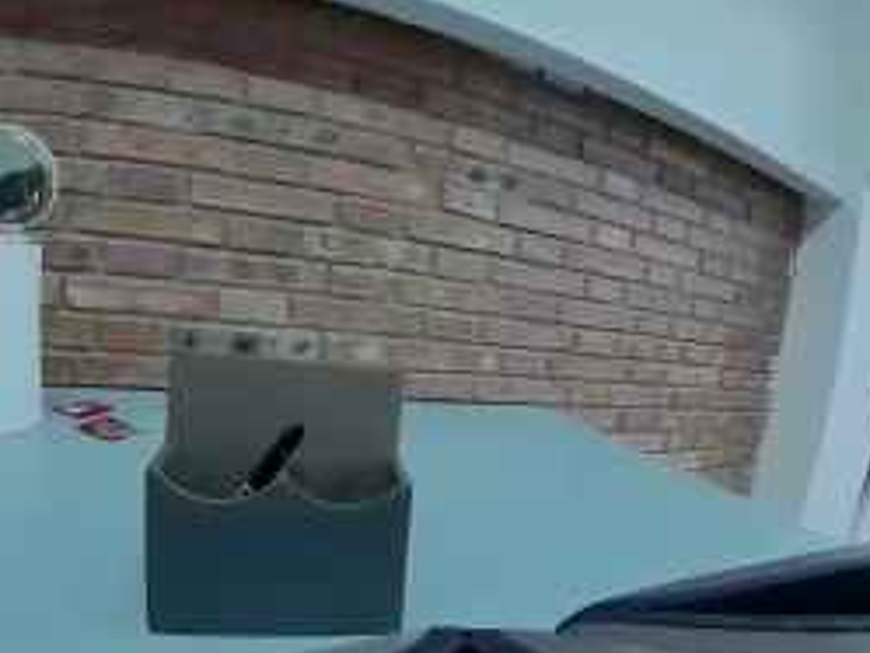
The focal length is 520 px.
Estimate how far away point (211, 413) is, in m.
0.313
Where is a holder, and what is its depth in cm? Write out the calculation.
Pixel: (277, 518)
Edge pixels: (144, 491), (409, 499)
Span in pixels = √((409 − 144)² + (499 − 491)²) = 265 px
Actual span ≈ 15.2 cm
Distance from the camera = focal length × actual span / span in pixels = 520 × 15.2 / 265 = 29.8 cm
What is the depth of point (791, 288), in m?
1.365
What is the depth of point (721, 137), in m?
1.010
